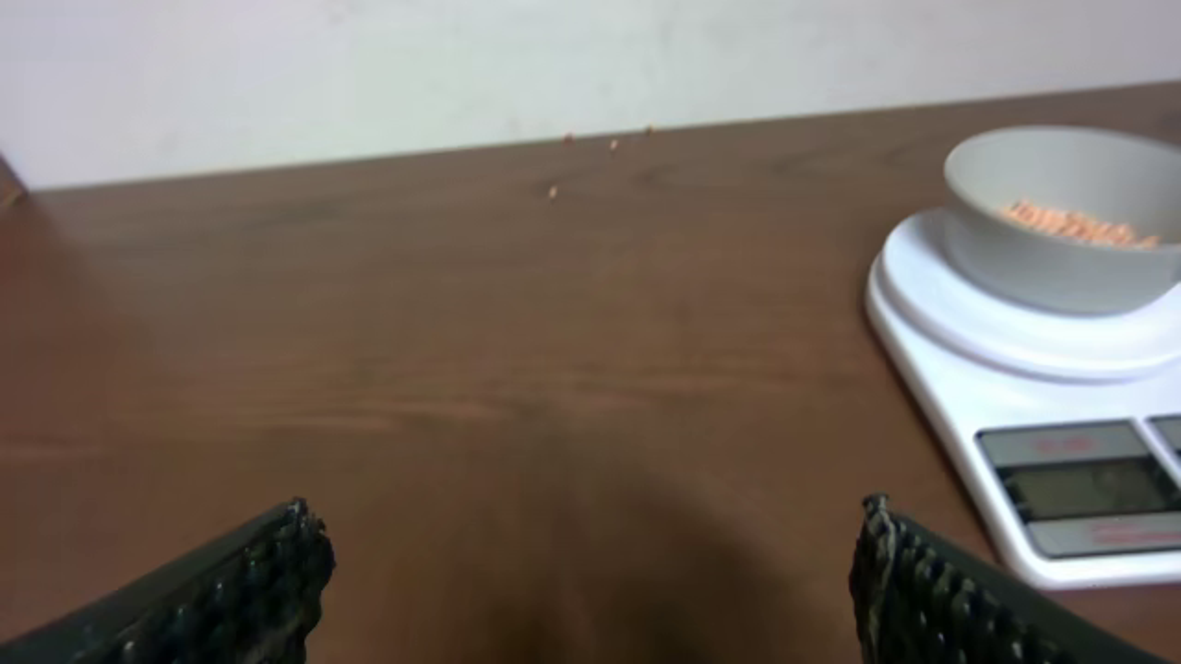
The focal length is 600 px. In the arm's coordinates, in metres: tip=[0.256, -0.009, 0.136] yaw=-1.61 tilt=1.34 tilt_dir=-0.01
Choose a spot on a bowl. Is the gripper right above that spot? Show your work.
Bowl: at (1104, 174)
Spot straight below the gripper: below the image
Offset right in the image ≈ 0.263 m
Offset up in the image ≈ 0.245 m
Image right, in the arm's axes = (cos(yaw), sin(yaw)) = (cos(-1.61), sin(-1.61)) = (-0.039, -0.999)
Image up, in the arm's axes = (-sin(yaw), cos(yaw)) = (0.999, -0.039)
Move = offset right × image right + offset up × image up = 0.263 × (-0.039, -0.999) + 0.245 × (0.999, -0.039) = (0.234, -0.272) m
New position = tip + move = (0.256, -0.009) + (0.234, -0.272) = (0.490, -0.281) m
Distance to move = √(0.234² + (-0.272)²) = 0.359 m
Lined up (within 0.02 m)? 0.359 ≥ 0.02, so no
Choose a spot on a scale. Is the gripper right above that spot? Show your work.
Scale: at (1047, 388)
Spot straight below the gripper: below the image
Offset right in the image ≈ 0.195 m
Offset up in the image ≈ 0.141 m
Image right, in the arm's axes = (cos(yaw), sin(yaw)) = (cos(-1.61), sin(-1.61)) = (-0.039, -0.999)
Image up, in the arm's axes = (-sin(yaw), cos(yaw)) = (0.999, -0.039)
Move = offset right × image right + offset up × image up = 0.195 × (-0.039, -0.999) + 0.141 × (0.999, -0.039) = (0.133, -0.200) m
New position = tip + move = (0.256, -0.009) + (0.133, -0.200) = (0.389, -0.209) m
Distance to move = √(0.133² + (-0.200)²) = 0.240 m
Lined up (within 0.02 m)? 0.240 ≥ 0.02, so no
